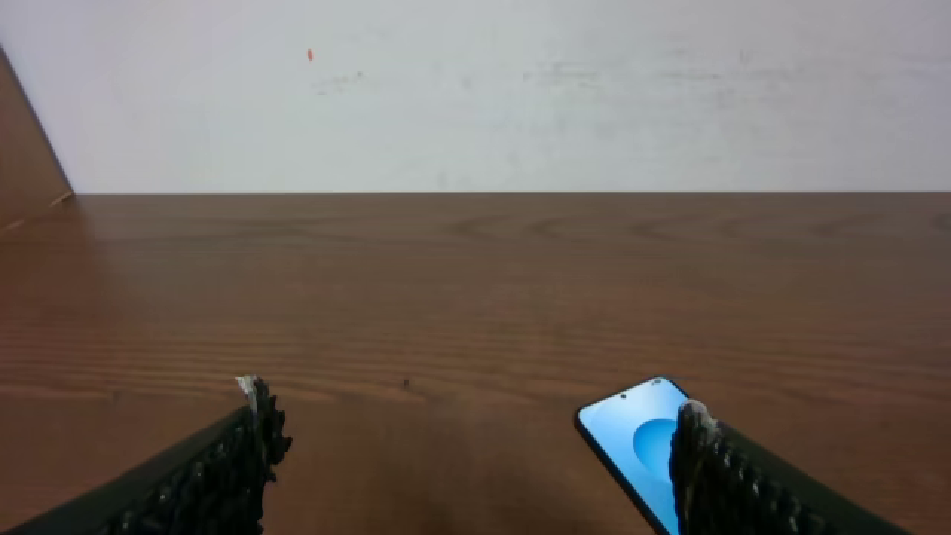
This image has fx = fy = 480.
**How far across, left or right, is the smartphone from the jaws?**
9.0 cm to the right.

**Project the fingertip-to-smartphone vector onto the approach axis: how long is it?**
15.0 cm.

